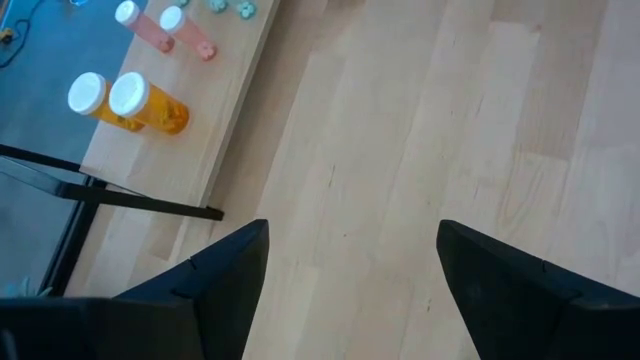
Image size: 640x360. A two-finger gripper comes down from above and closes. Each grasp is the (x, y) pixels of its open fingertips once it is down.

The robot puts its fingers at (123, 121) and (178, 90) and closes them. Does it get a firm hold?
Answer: Yes

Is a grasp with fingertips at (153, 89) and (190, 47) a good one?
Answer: No

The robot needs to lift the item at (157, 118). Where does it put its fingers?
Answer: [[135, 133], [165, 78]]

